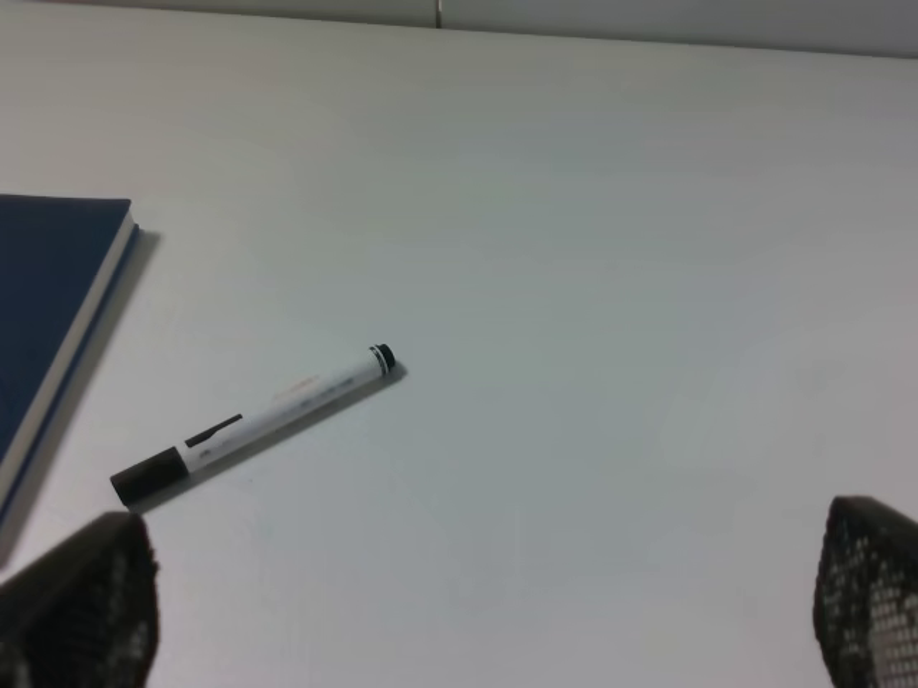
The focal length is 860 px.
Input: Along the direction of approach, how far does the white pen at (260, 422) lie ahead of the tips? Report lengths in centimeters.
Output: 26.9 cm.
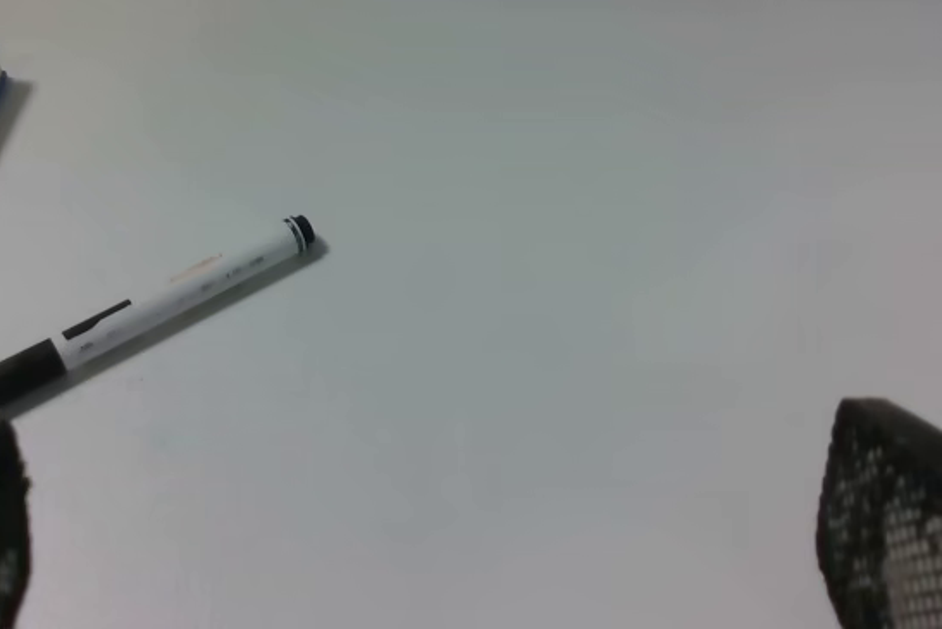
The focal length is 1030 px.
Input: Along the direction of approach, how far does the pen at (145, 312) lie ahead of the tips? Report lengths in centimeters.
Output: 26.8 cm.
